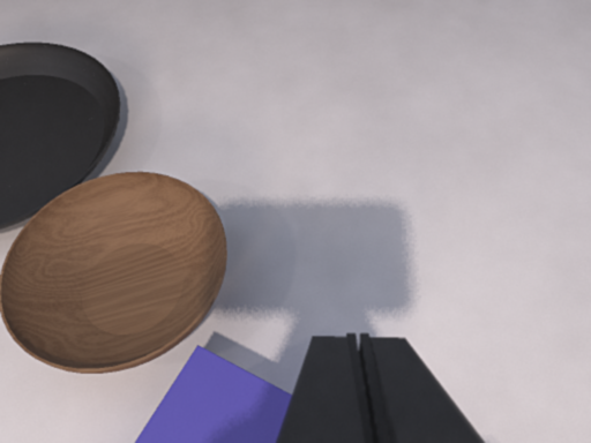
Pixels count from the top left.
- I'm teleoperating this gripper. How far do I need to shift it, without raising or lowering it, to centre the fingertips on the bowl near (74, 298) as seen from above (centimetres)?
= 14.4
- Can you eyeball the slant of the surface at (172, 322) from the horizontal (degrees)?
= 31
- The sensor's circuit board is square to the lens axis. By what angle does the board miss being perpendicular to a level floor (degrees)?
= 56
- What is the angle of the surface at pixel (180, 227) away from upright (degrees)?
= 54
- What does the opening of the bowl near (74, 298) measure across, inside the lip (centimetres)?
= 11.1
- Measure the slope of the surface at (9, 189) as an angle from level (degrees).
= 0
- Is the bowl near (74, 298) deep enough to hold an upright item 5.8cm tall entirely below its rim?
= No
